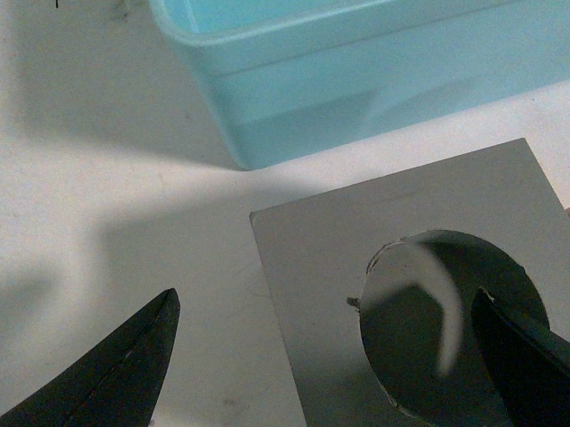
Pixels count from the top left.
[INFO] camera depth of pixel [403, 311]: 10.6 centimeters.
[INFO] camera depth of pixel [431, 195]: 10.5 centimeters.
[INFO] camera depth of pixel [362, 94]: 14.7 centimeters.
